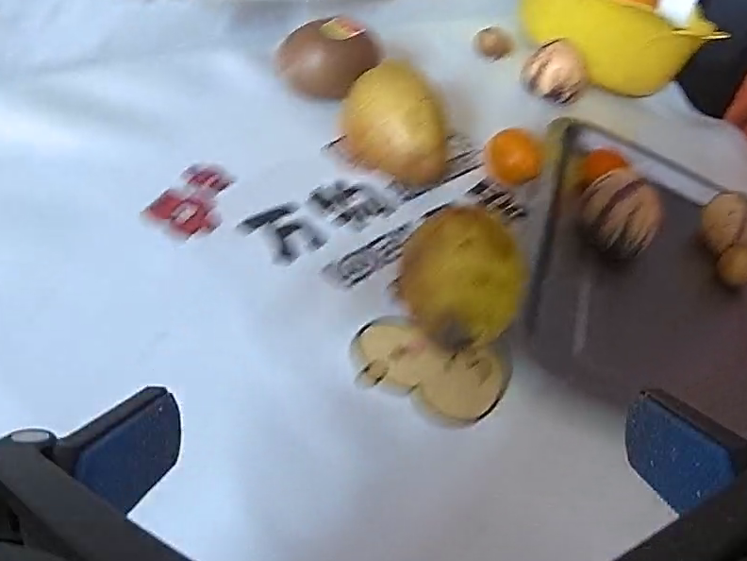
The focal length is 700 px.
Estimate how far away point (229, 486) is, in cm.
20.2
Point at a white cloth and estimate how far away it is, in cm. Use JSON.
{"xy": [0, 279], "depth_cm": 22.9}
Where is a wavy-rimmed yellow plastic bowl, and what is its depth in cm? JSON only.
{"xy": [634, 53], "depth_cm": 59.5}
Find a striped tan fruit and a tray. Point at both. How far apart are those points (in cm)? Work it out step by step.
Striped tan fruit: pixel (619, 206), depth ≈ 39.2 cm
Tray: pixel (655, 321), depth ≈ 36.8 cm
Difference across the image ≈ 6.6 cm
Depth difference = 39.2 - 36.8 = 2.4 cm
Straight-line distance = sqrt(difference across the image^2 + depth difference^2) = sqrt(6.6^2 + 2.4^2) = 7.0 cm
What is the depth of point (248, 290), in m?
0.276
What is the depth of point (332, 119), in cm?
41.5
